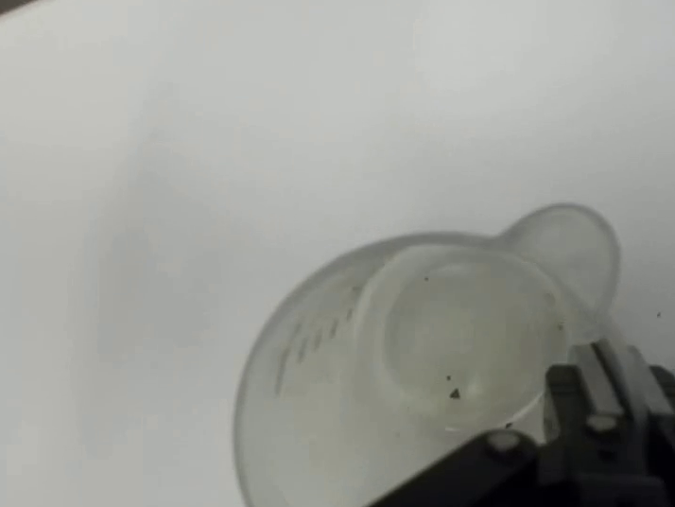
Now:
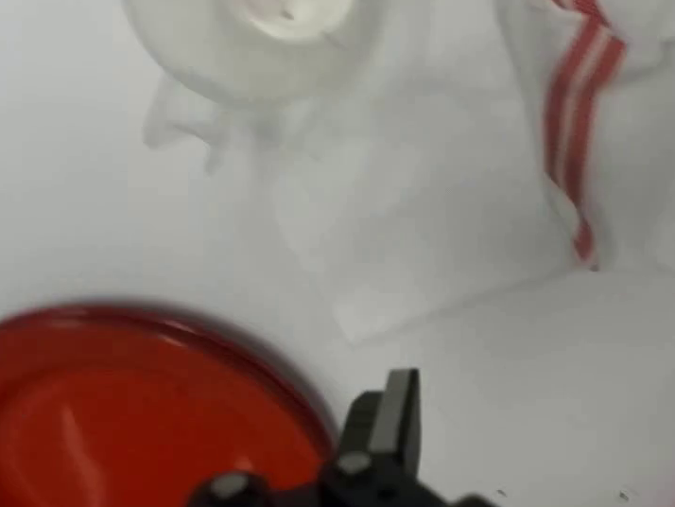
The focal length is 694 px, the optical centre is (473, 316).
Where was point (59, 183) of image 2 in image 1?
out of view
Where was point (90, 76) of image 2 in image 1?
[180, 414]
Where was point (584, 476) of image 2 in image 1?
out of view
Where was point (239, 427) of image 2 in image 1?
out of view
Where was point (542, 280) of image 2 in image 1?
out of view
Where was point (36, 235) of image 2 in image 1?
out of view
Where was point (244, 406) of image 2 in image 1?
out of view
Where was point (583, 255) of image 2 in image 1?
out of view
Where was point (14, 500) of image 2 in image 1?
out of view
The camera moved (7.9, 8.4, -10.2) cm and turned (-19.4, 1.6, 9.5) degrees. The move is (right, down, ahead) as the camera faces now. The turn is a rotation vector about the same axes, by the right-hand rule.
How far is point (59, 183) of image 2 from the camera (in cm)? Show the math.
Same point in image 1: out of view, so can't triangulate
Depth ~ 35.2 cm
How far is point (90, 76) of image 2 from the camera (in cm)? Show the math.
Same point in image 1: (180, 414)
Lens distortion: small
Corrected for the turn = (180, 414) rotated by (19.4, -1.6, -9.5) degrees = (158, 227)
Parallax in y = 227 - 76 = 151 px
Pixels from centre = 227 - 316 = -89 px
Depth = (focal length * move down - pixels from centre * move ahead) / parallax = (694 * 8.4 - (-89) * (-10.2)) / 151 = (5829.6 - 907.8) / 151 = 4921.8 / 151 = 32.6 cm
